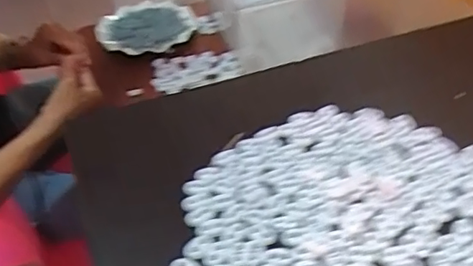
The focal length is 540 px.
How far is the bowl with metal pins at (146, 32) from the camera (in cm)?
107.4
